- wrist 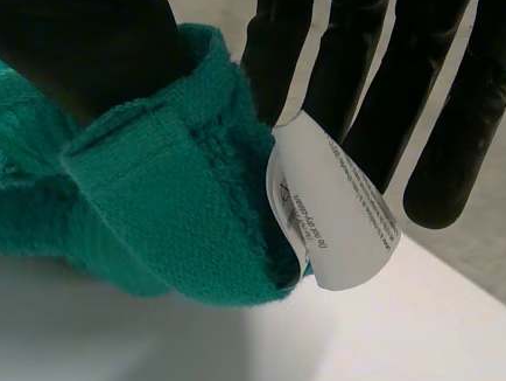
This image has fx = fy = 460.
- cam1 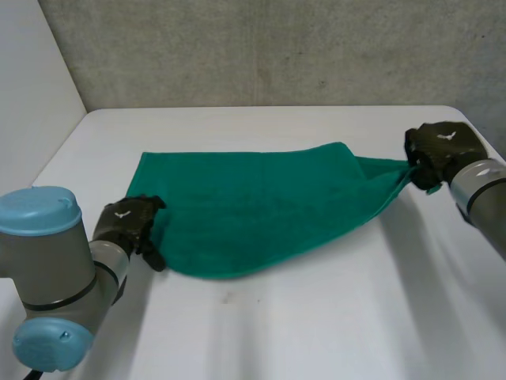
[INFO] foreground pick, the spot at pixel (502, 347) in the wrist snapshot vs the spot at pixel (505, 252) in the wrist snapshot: the spot at pixel (502, 347) in the wrist snapshot
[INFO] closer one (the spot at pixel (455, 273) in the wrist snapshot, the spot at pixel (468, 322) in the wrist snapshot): the spot at pixel (468, 322) in the wrist snapshot
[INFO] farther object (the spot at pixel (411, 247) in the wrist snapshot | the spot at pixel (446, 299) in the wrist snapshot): the spot at pixel (411, 247) in the wrist snapshot
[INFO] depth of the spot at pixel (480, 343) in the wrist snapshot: 477 mm
